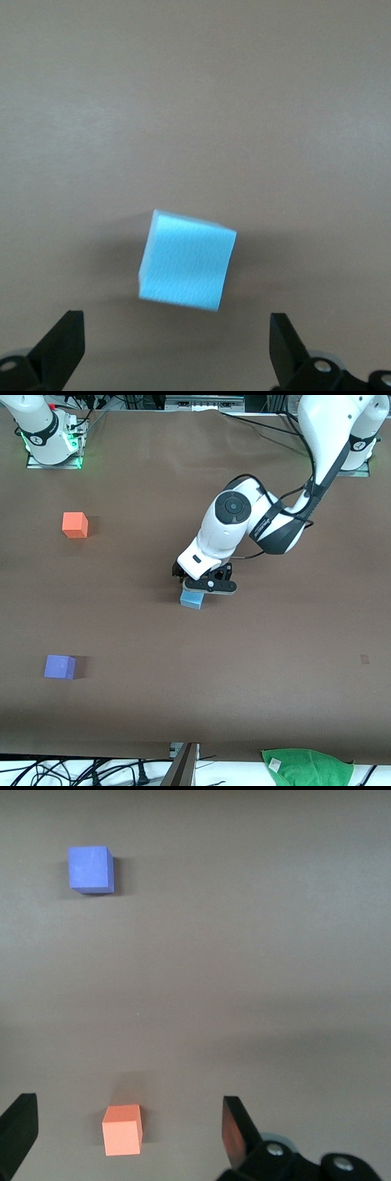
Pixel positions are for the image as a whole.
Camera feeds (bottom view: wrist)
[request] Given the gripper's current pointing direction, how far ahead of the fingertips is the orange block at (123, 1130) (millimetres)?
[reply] Along the tool axis, the orange block at (123, 1130) sits beyond the tool tip by 349 millimetres.
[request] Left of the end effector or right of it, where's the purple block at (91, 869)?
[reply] The side of the gripper that the purple block at (91, 869) is on is the left.
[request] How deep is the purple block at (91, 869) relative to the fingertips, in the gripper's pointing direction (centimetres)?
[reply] The fingertips would draw level with the purple block at (91, 869) after a forward move of 33.7 centimetres.
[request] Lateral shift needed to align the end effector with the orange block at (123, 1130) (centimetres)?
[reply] The left/right gap between the gripper fingers and the orange block at (123, 1130) measures 3.7 centimetres left.
